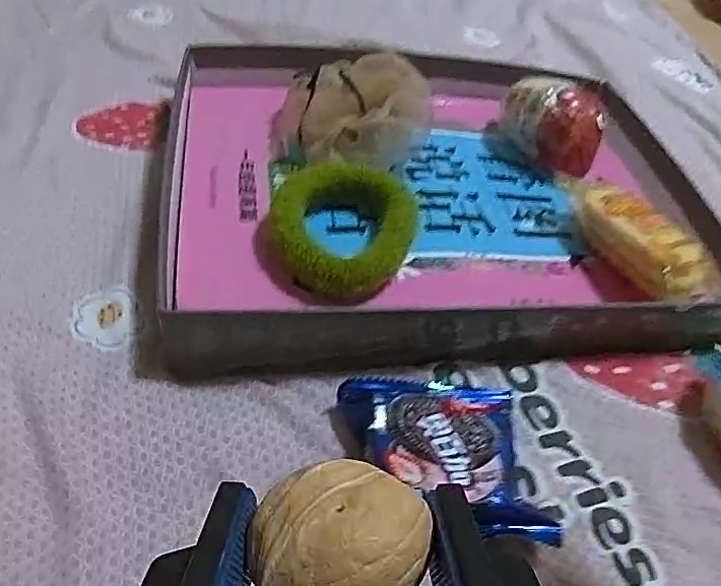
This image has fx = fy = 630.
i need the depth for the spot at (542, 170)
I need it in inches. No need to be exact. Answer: Somewhere near 15 inches.
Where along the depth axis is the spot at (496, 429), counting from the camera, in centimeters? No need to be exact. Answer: 22 centimeters from the camera.
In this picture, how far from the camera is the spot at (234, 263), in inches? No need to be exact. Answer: It's 11 inches away.
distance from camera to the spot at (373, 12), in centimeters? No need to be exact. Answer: It's about 50 centimeters away.
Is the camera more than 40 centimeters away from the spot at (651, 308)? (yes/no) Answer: no
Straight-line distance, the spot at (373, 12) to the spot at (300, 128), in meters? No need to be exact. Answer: About 0.23 meters.
